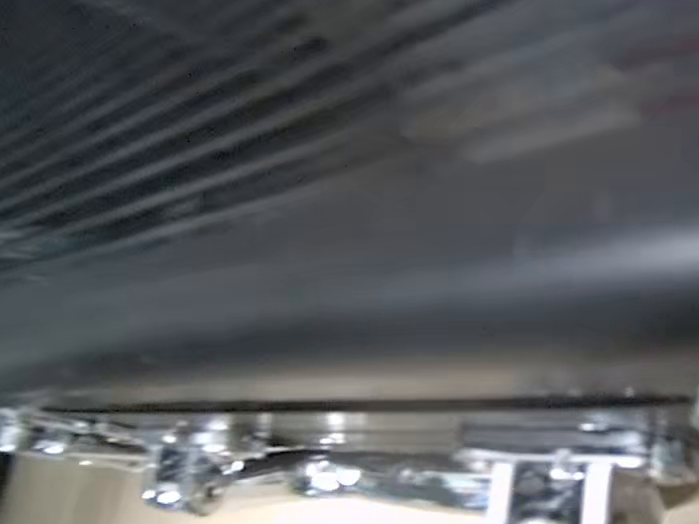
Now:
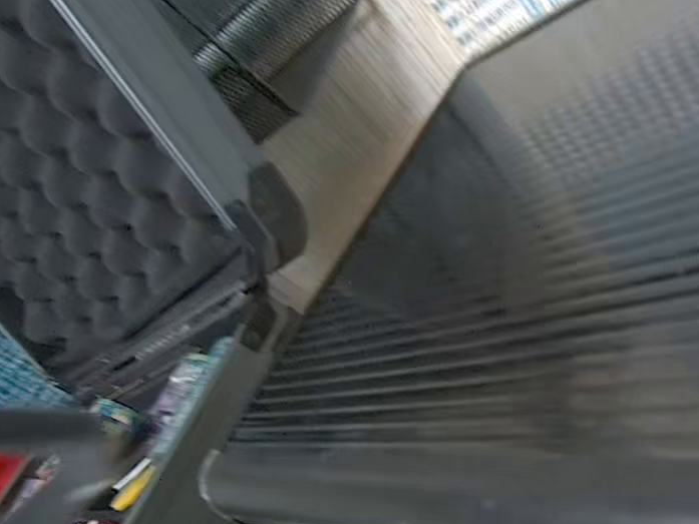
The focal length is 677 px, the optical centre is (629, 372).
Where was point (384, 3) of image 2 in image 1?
out of view
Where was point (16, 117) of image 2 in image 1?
out of view
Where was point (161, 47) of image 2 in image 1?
out of view
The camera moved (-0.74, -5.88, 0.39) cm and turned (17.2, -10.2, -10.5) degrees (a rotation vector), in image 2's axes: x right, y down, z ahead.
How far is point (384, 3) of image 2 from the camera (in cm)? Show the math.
Match in image 1: out of view, so can't triangulate
Depth by eye: about 51.5 cm
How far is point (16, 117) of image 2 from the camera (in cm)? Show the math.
Match in image 1: out of view, so can't triangulate
Depth by eye: about 39.9 cm
